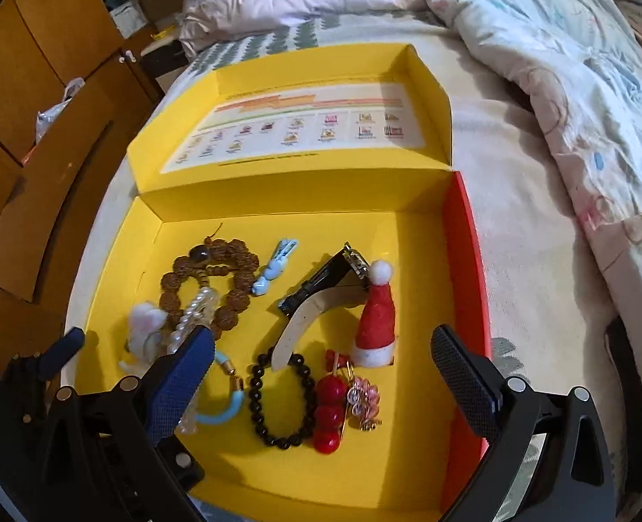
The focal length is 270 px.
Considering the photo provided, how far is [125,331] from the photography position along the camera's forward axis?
0.237m

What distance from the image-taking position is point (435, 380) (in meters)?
0.167

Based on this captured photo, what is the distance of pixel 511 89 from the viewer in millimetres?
283

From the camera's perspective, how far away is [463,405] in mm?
75

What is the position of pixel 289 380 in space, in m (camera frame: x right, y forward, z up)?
(-0.023, 0.186, -0.088)

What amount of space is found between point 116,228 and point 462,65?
611mm

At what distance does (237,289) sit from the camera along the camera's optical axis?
213mm

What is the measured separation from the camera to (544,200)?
8.25 inches

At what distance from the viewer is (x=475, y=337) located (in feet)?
0.462

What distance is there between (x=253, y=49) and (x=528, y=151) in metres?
0.579

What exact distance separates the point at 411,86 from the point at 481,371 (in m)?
0.352

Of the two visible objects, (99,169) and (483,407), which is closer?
(483,407)

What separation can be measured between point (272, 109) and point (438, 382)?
33.6cm

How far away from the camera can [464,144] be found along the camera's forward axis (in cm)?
25.6

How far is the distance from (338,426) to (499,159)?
0.303 m

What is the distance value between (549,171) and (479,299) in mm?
227

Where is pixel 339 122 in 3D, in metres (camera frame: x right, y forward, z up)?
(0.019, 0.249, 0.140)

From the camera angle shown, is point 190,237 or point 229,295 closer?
point 229,295

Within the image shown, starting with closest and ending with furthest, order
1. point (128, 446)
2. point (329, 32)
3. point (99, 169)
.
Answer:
point (128, 446) → point (329, 32) → point (99, 169)

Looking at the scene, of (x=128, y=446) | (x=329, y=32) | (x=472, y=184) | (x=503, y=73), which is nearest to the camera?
(x=128, y=446)

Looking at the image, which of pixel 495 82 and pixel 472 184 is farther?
pixel 495 82

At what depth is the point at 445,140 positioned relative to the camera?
0.189 metres

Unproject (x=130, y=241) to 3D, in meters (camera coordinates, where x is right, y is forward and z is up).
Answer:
(-0.212, 0.250, 0.020)
